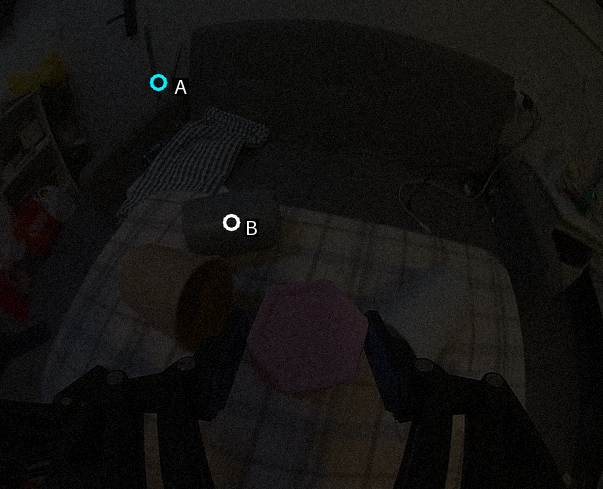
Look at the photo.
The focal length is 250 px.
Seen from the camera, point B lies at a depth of 25 centimeters.
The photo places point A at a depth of 84 centimeters.
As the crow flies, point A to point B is 109 centimeters.
